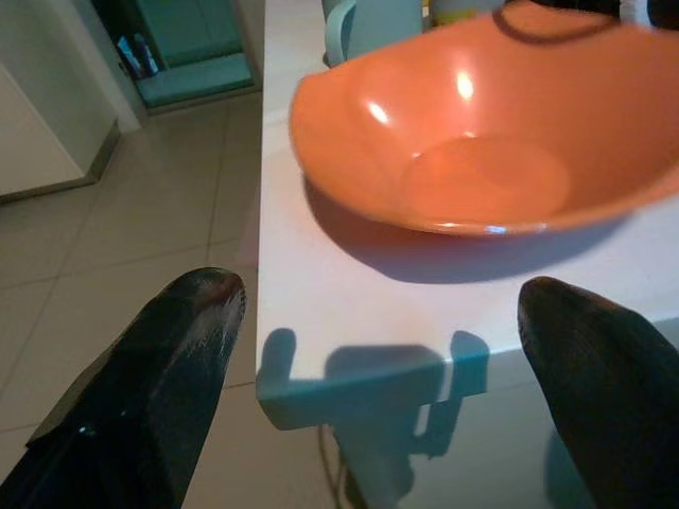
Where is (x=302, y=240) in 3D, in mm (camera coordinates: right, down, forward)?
(-22, -9, 231)

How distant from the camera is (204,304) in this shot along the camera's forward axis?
0.080 m

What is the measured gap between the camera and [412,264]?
20.5cm

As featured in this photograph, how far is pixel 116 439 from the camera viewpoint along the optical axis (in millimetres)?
56

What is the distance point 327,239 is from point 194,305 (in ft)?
0.501

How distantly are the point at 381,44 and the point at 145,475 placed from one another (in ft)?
1.103

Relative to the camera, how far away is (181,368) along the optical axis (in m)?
0.069

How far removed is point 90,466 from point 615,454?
75 millimetres

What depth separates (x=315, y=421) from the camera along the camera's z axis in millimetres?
190

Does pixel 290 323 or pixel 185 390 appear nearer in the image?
pixel 185 390

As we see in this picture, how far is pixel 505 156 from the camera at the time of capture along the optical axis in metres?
0.250

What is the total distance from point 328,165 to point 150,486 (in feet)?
0.528

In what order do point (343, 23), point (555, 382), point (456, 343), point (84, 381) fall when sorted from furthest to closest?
point (343, 23), point (456, 343), point (555, 382), point (84, 381)

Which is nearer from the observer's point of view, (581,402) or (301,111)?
(581,402)

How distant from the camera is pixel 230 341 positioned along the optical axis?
9.5 centimetres

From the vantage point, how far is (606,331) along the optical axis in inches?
2.76

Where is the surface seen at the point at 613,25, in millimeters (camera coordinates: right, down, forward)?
(148, -127, 236)

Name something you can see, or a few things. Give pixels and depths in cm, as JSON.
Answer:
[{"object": "bowl", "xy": [488, 150], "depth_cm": 25.6}]
